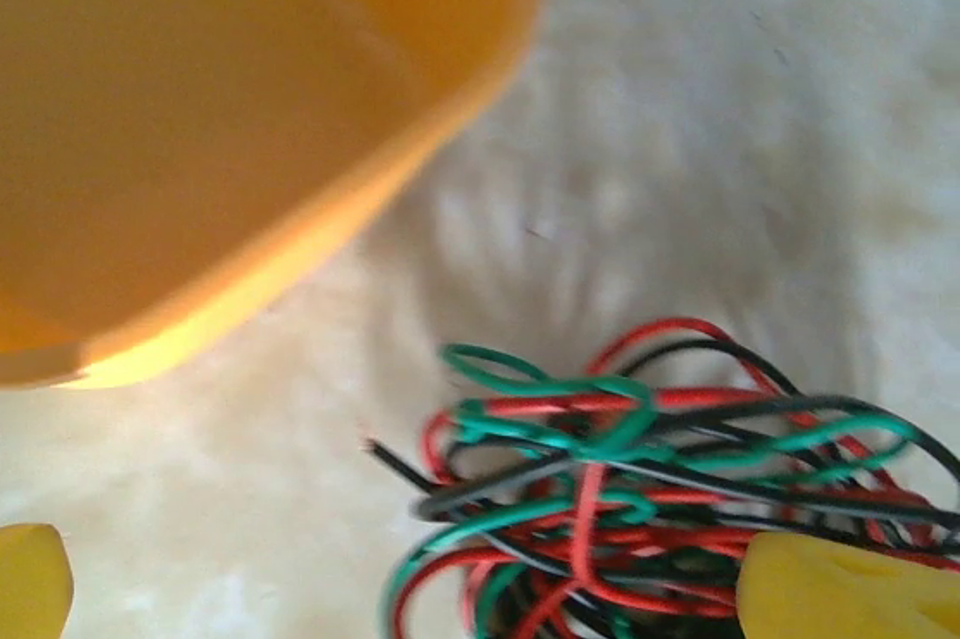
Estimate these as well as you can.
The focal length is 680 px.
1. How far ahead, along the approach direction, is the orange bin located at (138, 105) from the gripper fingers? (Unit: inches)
~4.8 inches
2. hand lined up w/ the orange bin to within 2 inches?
No
